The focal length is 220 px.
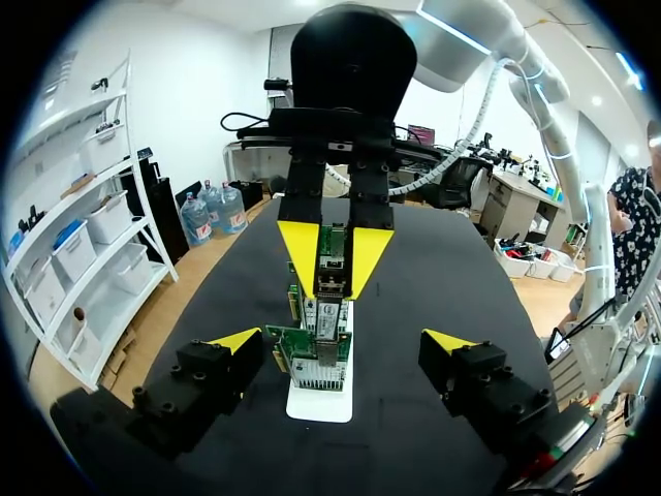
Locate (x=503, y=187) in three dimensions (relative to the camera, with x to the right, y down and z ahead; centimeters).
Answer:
(146.6, -58.7, 149.2)

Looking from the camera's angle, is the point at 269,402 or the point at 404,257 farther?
the point at 404,257

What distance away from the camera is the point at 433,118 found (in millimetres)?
2332

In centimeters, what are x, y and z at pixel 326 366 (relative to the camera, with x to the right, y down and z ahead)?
(-1.2, 9.7, 16.7)

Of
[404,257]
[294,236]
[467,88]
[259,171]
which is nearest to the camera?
[294,236]

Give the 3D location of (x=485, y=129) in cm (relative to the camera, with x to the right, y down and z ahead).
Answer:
(200.3, -169.8, 214.5)

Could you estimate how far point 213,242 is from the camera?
1783mm

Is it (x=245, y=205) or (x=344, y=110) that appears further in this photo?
(x=245, y=205)

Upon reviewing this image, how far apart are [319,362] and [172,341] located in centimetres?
28.4

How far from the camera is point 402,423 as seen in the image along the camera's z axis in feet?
0.658

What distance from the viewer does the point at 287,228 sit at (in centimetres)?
12.6

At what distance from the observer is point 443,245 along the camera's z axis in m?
0.516

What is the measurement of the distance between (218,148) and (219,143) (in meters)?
0.070

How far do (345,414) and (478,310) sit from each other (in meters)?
0.303

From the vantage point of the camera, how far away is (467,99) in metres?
2.020

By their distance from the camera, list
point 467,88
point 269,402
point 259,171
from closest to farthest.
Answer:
point 269,402 < point 467,88 < point 259,171

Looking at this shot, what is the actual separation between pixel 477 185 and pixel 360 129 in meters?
2.609

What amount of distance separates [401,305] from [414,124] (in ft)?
9.553

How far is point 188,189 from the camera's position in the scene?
6.155 ft

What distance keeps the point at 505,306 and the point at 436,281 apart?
0.557 feet

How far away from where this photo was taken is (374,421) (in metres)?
0.206

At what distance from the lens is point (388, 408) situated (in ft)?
0.718

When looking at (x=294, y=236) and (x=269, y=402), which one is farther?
(x=269, y=402)
